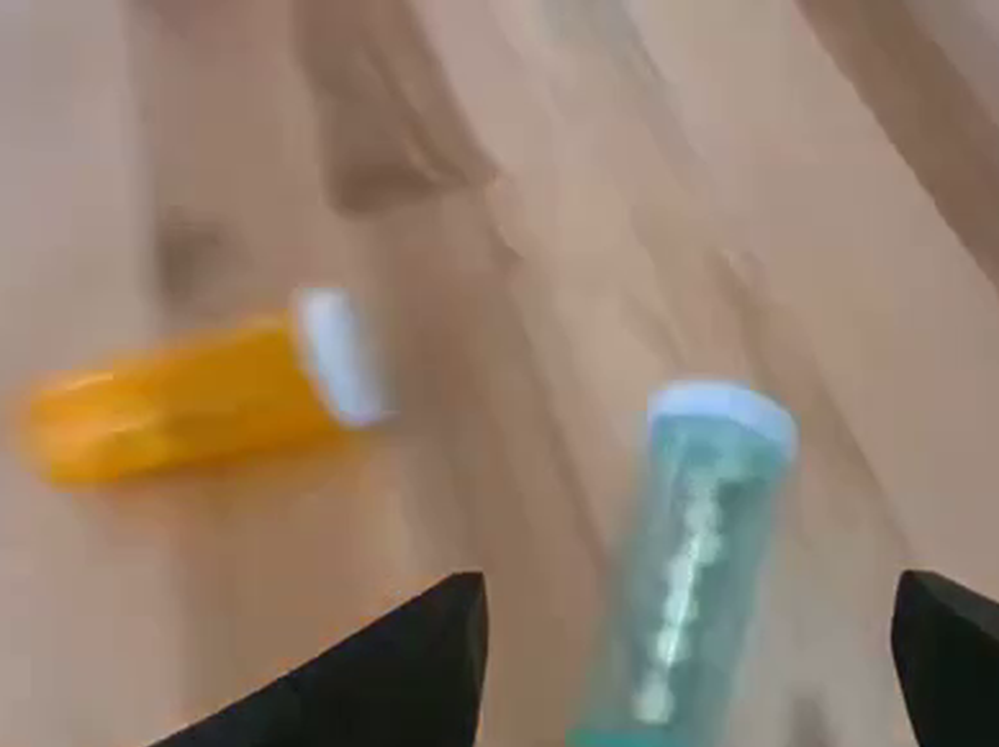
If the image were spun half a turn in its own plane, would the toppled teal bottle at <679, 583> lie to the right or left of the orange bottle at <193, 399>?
Left.

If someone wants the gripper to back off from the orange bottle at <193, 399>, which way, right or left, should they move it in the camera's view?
Right.

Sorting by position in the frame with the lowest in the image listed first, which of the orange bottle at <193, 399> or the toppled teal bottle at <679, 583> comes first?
The toppled teal bottle.

